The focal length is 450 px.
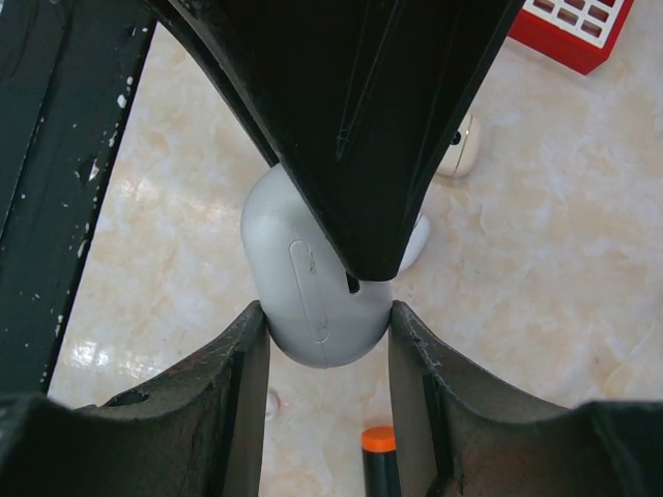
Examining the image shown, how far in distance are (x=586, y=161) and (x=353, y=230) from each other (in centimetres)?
35.8

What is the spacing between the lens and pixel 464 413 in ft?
0.210

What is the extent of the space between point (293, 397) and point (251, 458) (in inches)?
11.24

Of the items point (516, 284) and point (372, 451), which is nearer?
point (372, 451)

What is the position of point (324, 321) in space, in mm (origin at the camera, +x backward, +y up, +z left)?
(-127, -21, 2)

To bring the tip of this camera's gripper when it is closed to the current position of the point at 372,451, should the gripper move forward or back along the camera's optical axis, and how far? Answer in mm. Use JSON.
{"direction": "forward", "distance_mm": 192}

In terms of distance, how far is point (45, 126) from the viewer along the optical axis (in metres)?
0.368

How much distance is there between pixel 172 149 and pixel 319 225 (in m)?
0.305

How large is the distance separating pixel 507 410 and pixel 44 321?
39.5 cm

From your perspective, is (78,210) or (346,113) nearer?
(346,113)

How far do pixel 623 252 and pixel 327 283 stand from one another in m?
0.363

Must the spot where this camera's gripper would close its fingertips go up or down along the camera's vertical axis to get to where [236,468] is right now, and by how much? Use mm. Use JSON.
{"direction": "down", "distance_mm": 19}

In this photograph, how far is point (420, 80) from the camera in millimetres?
98

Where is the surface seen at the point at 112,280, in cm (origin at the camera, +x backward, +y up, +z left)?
(-36.8, -2.6, 17.8)

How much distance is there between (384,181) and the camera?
10.6 cm

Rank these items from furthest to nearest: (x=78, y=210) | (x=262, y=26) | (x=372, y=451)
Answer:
1. (x=78, y=210)
2. (x=372, y=451)
3. (x=262, y=26)

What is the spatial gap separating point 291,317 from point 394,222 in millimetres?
40

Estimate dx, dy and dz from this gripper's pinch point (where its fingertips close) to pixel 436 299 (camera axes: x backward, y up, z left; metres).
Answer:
(-0.226, -0.022, -0.088)

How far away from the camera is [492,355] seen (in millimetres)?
374

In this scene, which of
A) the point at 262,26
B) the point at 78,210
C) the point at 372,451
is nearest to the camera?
the point at 262,26

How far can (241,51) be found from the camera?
0.260 feet

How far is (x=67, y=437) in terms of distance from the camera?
0.036m

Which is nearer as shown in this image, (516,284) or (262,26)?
(262,26)

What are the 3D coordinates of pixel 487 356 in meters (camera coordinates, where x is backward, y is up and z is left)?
(-0.374, -0.092, -0.132)

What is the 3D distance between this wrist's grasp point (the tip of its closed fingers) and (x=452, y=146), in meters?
0.253

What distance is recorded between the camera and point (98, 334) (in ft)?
1.201

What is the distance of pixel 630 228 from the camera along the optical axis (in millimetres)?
382
